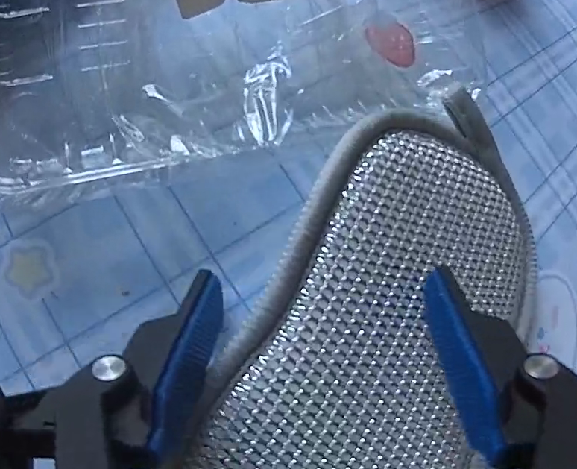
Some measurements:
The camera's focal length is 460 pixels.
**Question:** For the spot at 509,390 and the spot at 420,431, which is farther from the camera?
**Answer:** The spot at 420,431.

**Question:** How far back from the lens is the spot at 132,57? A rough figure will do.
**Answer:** Approx. 0.13 m.

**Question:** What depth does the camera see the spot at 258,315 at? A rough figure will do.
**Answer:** Approx. 0.11 m.

